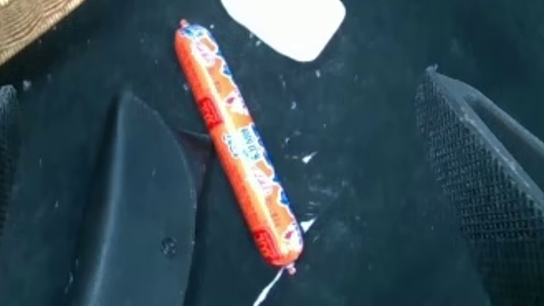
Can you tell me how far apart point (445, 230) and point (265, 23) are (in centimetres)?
18.9

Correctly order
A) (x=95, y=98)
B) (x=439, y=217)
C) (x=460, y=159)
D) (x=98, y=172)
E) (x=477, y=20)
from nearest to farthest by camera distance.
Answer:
(x=460, y=159)
(x=98, y=172)
(x=95, y=98)
(x=439, y=217)
(x=477, y=20)

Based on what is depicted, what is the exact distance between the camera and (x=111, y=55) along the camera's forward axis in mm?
345

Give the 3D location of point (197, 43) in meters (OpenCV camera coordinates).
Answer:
(-0.049, -0.071, 0.343)

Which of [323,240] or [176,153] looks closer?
[176,153]

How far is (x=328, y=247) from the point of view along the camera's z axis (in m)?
0.357

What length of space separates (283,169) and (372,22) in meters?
0.150

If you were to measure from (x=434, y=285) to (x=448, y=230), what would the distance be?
0.040m

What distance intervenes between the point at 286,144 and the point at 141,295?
0.145 meters

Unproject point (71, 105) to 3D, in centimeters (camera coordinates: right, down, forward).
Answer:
(-12.8, -3.0, 32.5)

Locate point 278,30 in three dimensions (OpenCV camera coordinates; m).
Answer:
(0.004, -0.090, 0.393)

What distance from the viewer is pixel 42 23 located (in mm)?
322

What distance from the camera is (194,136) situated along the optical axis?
0.342 meters

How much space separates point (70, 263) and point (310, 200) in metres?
0.157

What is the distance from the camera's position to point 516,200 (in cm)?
9.7

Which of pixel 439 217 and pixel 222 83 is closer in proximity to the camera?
pixel 222 83

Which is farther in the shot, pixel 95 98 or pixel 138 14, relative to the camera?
pixel 138 14

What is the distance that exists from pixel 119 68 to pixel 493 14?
32.1cm

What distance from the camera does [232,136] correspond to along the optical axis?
0.332 metres

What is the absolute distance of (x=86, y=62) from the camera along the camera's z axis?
33.7cm

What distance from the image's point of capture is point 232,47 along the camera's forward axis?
379 mm

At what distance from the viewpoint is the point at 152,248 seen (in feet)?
0.934

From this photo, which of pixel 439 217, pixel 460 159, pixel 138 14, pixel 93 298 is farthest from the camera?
pixel 439 217
